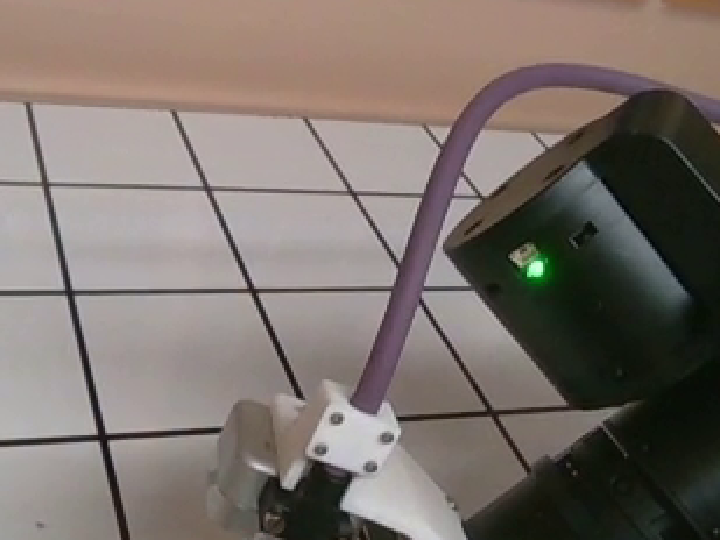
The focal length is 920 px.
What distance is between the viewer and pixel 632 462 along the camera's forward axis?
10.01 inches

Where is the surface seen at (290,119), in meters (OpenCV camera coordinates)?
(-0.052, -0.108, 0.677)

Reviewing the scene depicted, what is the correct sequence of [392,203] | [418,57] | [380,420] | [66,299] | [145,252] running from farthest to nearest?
[418,57] → [392,203] → [145,252] → [66,299] → [380,420]

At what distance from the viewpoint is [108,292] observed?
464mm

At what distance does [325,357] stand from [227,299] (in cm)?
6.2

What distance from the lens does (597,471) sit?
0.26m

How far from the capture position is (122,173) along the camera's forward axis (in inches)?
22.00

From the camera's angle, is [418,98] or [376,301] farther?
[418,98]

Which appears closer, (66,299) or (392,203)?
(66,299)

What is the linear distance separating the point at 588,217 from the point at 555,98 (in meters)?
0.61

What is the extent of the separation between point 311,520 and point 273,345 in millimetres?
241

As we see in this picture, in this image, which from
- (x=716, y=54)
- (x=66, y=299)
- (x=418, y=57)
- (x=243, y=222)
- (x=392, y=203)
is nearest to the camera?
(x=66, y=299)

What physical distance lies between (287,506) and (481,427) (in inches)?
9.80

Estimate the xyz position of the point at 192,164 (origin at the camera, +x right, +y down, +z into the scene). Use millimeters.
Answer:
(-108, -68, 589)

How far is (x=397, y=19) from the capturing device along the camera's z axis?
71.8 cm

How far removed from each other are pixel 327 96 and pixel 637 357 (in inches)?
20.69

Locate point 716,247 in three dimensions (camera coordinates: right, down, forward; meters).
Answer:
(0.084, -0.005, 0.234)

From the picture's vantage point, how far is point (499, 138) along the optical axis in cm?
74.9

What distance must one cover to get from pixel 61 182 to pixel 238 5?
208mm

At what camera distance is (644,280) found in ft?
0.78

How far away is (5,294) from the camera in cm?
43.9

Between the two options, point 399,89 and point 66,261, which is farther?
point 399,89

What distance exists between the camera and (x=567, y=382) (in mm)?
256
